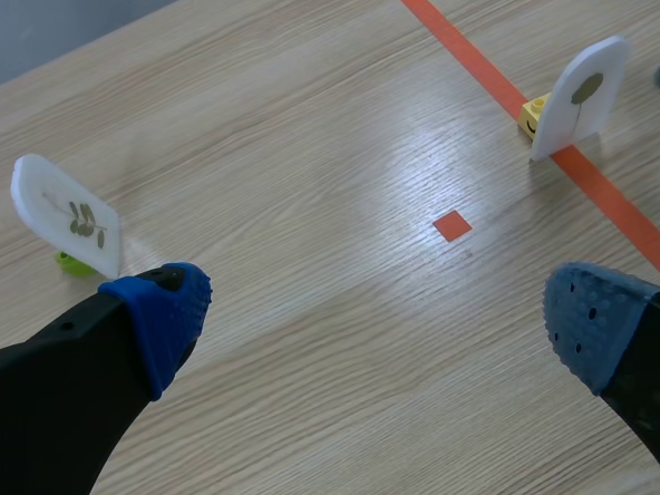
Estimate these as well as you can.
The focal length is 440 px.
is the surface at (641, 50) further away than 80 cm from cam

No.

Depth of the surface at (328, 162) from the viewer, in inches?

14.1 in.

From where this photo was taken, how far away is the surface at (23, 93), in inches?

18.4 in.

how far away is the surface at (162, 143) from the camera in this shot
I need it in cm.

40.1 cm.

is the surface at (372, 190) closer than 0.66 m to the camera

Yes.

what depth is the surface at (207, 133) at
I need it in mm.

395 mm.

